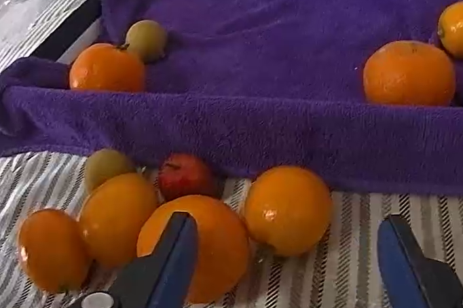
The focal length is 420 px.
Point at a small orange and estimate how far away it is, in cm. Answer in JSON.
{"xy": [406, 72], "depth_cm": 17.0}
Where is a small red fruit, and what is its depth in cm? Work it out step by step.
Pixel: (183, 174)
Edge pixels: (156, 178), (212, 173)
Apparent size = sqrt((212 - 156)**2 + (178 - 173)**2) = 56 px
True size ~ 2.4 cm
Depth = focal length * true size / apparent size = 420 * 2.4 / 56 = 18.0 cm
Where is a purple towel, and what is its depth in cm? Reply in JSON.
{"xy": [273, 20], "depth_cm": 26.7}
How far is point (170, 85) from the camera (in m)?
0.232
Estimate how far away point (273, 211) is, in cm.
13.8
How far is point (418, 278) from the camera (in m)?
0.085
